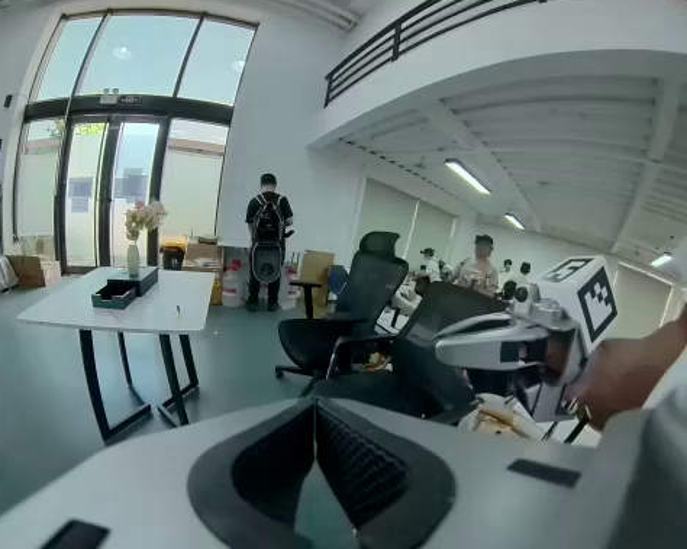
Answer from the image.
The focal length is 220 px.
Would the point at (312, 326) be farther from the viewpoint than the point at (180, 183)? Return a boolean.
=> False
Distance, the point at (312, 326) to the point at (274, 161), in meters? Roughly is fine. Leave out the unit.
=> 2.8
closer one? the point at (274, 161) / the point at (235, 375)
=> point at (235, 375)
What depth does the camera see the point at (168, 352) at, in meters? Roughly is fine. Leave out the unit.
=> 0.7
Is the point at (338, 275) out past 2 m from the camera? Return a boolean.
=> True
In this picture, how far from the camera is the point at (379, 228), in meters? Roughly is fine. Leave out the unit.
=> 4.5
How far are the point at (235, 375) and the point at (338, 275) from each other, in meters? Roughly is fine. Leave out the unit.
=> 2.7
